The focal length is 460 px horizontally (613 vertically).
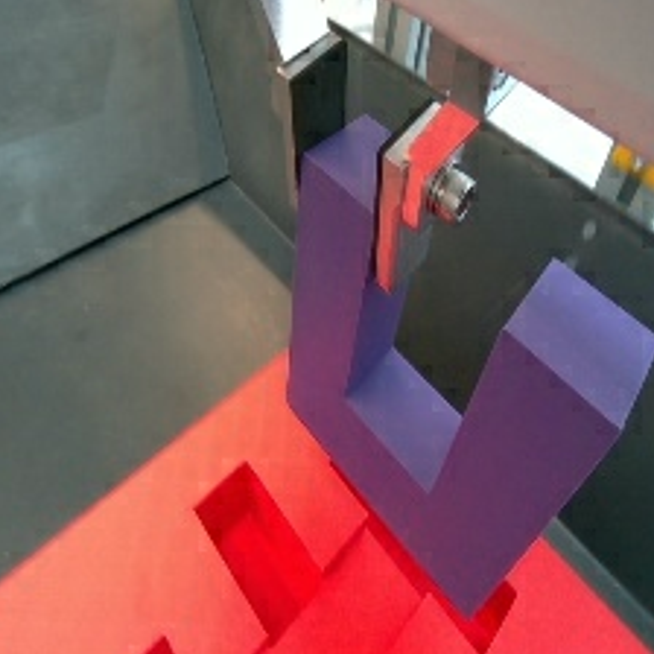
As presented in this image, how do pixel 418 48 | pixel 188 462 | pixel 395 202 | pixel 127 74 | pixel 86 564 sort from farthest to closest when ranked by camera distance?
1. pixel 127 74
2. pixel 418 48
3. pixel 188 462
4. pixel 86 564
5. pixel 395 202

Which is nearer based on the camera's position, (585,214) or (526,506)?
(526,506)

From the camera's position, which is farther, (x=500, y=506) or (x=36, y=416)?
(x=36, y=416)

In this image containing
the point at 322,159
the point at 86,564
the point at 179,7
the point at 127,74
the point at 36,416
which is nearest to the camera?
the point at 322,159

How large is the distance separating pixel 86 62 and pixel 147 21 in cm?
7.0

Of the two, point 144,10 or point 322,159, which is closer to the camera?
point 322,159

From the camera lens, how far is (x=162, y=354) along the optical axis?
0.35m

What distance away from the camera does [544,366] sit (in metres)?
0.11

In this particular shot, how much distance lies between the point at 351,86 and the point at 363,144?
0.24 metres

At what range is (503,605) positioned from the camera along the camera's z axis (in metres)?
0.23

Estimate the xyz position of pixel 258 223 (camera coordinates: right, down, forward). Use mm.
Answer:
(-67, -77, 449)

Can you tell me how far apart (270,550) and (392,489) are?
12.6 cm

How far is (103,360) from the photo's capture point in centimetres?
34.4

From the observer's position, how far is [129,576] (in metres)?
0.21

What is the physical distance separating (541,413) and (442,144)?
5.5 centimetres

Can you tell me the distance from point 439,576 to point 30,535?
24.1 centimetres

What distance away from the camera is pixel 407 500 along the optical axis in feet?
0.56

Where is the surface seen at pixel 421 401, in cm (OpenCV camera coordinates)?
(3.7, 2.2, 17.9)

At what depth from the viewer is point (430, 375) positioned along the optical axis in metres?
0.36

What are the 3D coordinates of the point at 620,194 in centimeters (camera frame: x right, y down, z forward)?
(19.1, -6.5, 29.2)

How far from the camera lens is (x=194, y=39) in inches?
18.52

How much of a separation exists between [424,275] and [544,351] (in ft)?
0.80

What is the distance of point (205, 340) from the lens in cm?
36.4
